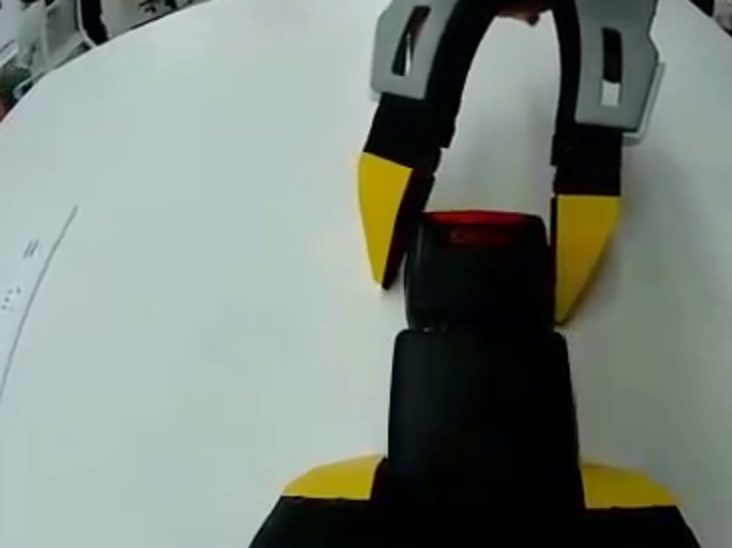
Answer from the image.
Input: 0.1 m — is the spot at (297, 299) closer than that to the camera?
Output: No.
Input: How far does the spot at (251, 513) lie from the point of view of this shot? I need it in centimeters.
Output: ~12.4 cm.
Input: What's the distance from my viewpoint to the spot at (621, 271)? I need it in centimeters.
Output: ~14.8 cm.
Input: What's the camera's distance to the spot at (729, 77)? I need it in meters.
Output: ~0.226 m.
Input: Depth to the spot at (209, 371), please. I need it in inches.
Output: ~6.3 in.
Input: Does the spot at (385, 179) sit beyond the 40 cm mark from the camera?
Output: No.
